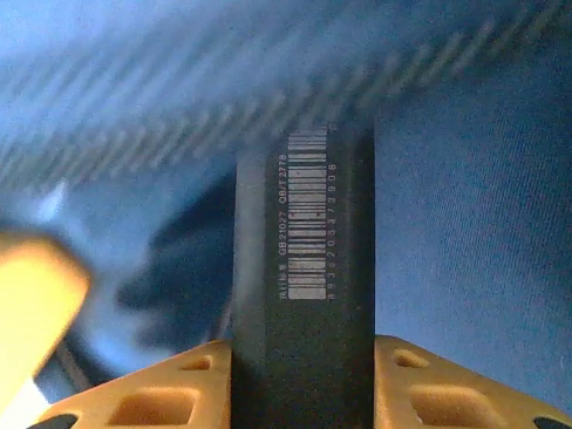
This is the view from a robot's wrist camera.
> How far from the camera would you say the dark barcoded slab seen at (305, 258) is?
about 3.1 inches
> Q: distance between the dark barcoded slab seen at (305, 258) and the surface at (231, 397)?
about 1.0 inches
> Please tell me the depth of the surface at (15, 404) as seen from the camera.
about 3.6 inches
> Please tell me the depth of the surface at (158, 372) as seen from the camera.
about 3.1 inches
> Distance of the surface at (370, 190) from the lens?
about 3.2 inches
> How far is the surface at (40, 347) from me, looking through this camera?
about 3.5 inches
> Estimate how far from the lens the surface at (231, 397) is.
about 3.1 inches
